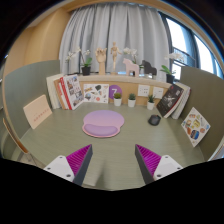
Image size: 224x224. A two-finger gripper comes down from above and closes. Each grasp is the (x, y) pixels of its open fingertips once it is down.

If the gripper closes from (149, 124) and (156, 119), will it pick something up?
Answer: No

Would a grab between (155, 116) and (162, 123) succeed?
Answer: Yes

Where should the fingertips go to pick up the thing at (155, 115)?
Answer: [[147, 119], [161, 122]]

